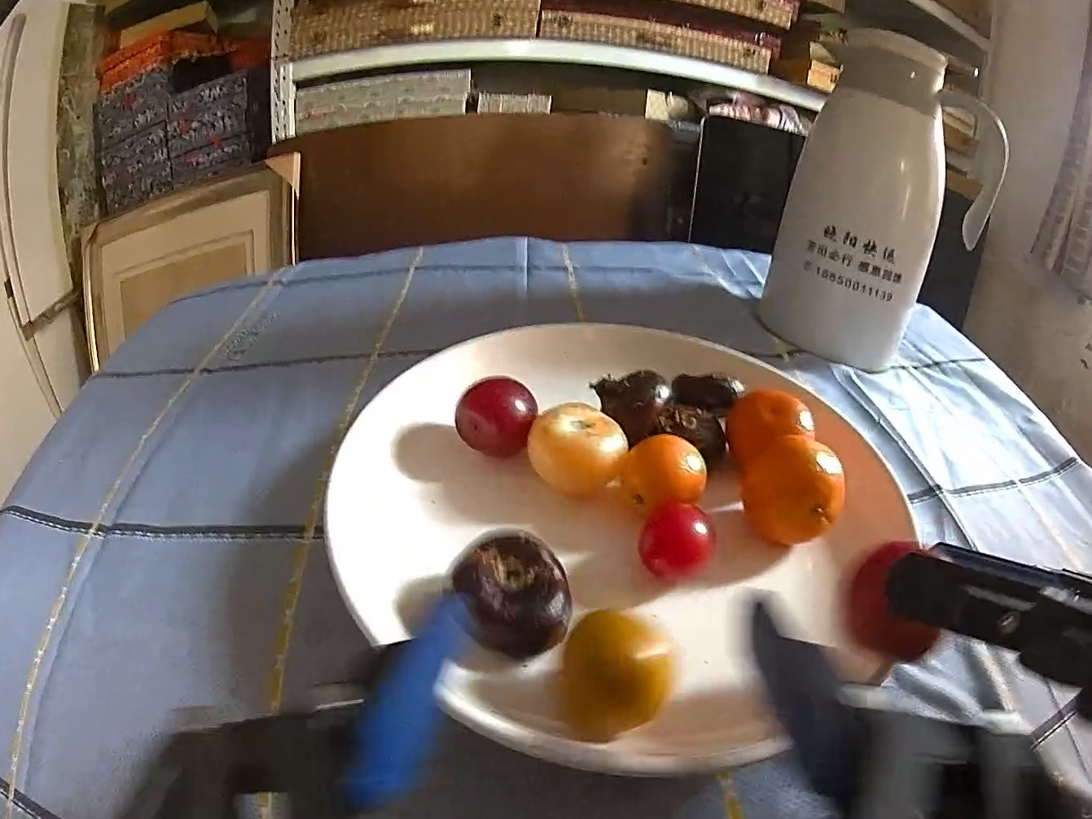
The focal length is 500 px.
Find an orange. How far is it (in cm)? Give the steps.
Pixel: (794, 486)
Opposite edges: (793, 435), (793, 545)
Size in the image = 545 - 435 = 110 px
True size ≈ 4.6 cm
Depth = focal length · true size / size in the image = 500 · 4.6 / 110 = 20.9 cm
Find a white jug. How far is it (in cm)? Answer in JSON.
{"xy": [861, 214], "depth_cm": 30.8}
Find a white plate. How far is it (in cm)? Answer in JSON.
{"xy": [410, 493], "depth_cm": 21.2}
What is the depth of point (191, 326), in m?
0.342
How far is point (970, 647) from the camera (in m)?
0.184
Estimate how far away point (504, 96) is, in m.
0.848
